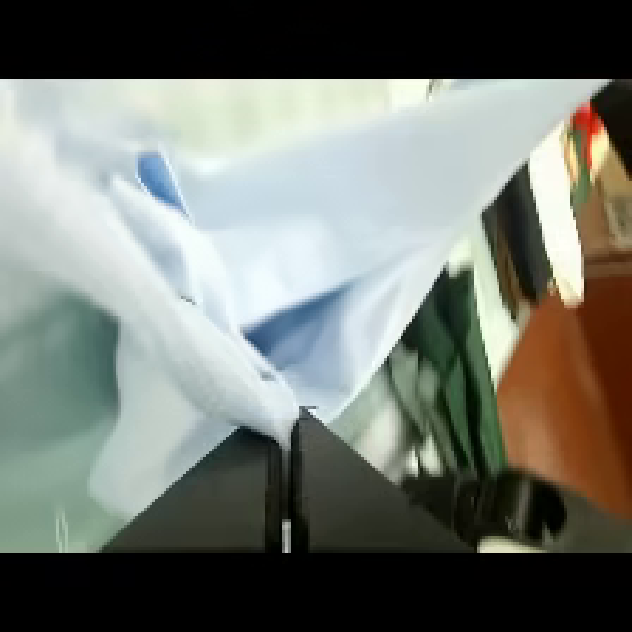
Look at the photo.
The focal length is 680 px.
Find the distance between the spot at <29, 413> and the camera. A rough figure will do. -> The depth is 41 cm.
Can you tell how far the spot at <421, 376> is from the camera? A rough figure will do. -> It's about 81 cm away.
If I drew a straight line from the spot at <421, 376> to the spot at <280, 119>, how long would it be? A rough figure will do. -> That's roughly 35 cm.
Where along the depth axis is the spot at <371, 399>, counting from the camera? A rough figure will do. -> It's about 74 cm away.
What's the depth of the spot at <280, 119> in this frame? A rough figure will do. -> I'd estimate 62 cm.
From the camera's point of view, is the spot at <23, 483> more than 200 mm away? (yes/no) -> Yes.
